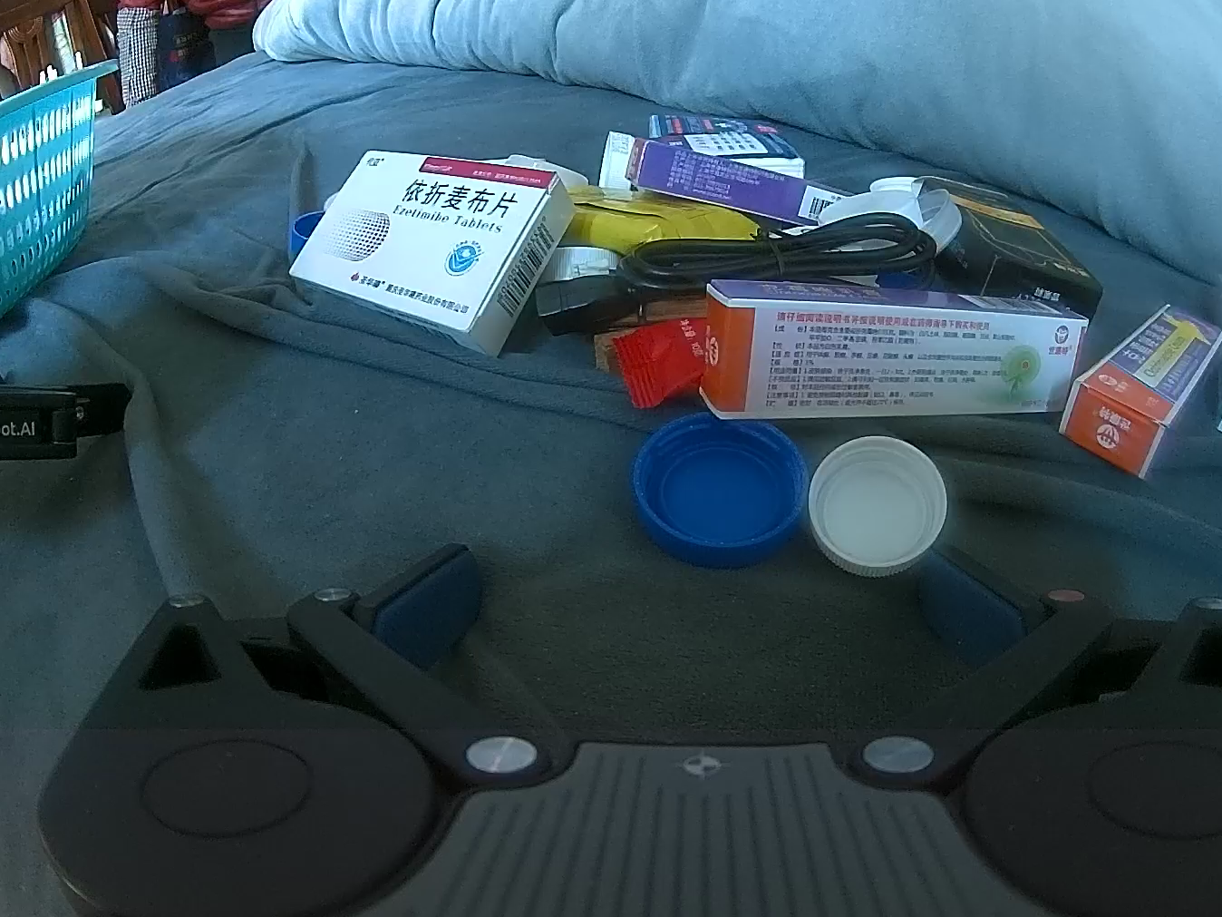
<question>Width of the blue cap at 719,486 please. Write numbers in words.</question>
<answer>thirty-eight millimetres</answer>
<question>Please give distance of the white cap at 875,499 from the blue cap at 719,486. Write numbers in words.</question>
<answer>thirty-five millimetres</answer>
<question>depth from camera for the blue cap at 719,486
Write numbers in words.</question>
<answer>one hundred fifty-four millimetres</answer>
